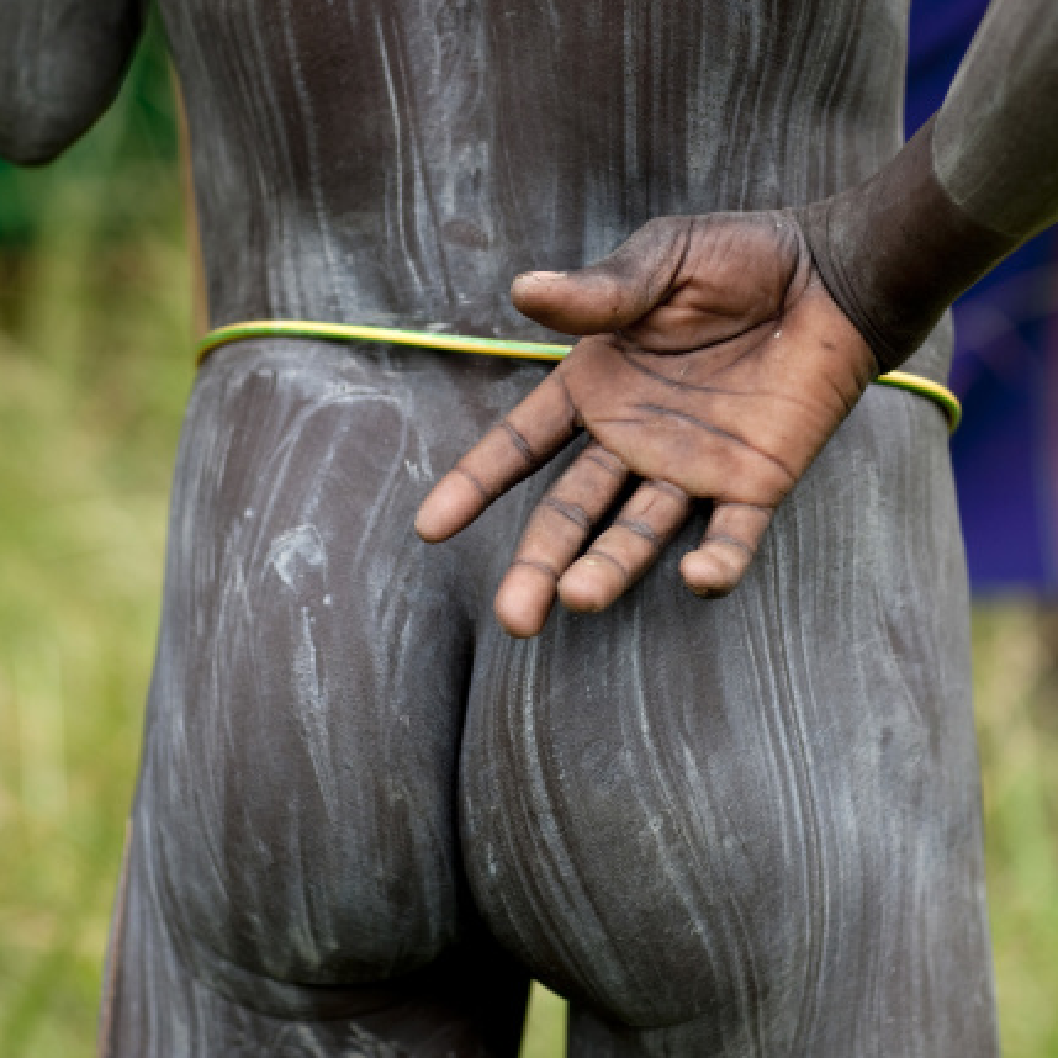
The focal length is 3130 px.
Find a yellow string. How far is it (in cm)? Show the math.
Position in the image: (479, 348)
Edges: (213, 334), (953, 393)
Size in pixels = sqrt((953 - 213)^2 + (393 - 334)^2) = 742 px
Physical size ≈ 29.0 cm
Depth = focal length * physical size / size in pixels = 3130 * 29.0 / 742 = 122.3 cm
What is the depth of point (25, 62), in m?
1.316
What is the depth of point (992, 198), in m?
1.116
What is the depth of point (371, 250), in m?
1.239
